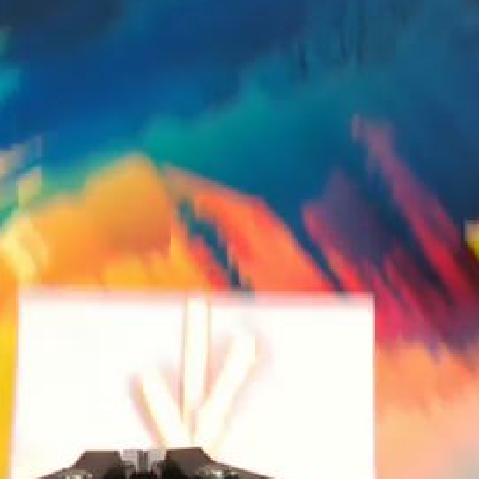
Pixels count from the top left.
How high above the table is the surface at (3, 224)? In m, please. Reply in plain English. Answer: Its height is 0.000 m.
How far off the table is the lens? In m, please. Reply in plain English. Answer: The camera is at 0.396 m.
